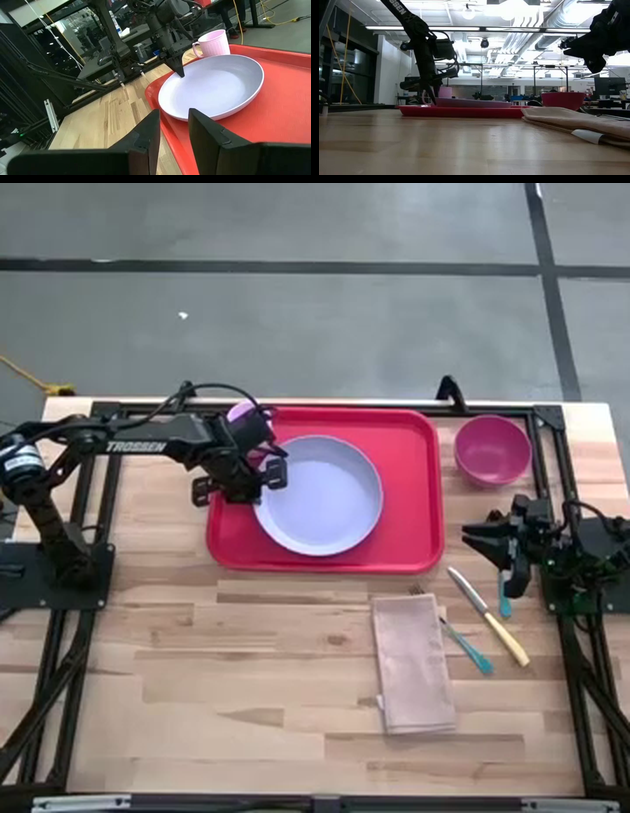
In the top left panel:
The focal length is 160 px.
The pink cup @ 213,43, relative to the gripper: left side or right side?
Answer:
right
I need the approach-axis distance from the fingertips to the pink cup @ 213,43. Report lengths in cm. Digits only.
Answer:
40.1
